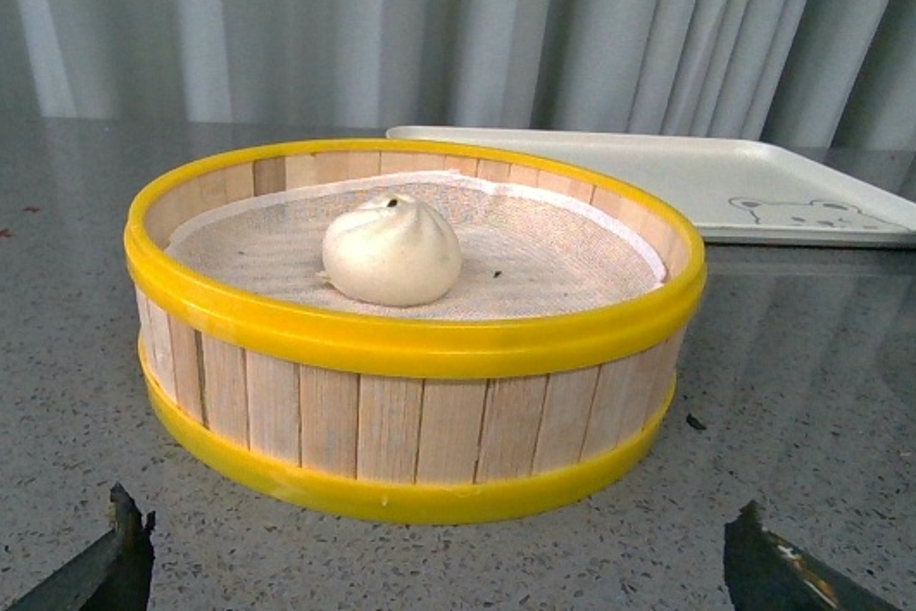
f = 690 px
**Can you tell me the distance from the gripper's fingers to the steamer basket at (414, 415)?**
3.6in.

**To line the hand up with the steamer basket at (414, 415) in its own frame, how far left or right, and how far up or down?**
0.1in right / 1.2in down.

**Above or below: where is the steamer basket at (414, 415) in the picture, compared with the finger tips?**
Above.

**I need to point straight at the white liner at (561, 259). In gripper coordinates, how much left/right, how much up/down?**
3.3in right / 1.5in down.

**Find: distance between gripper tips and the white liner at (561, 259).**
10.1in.

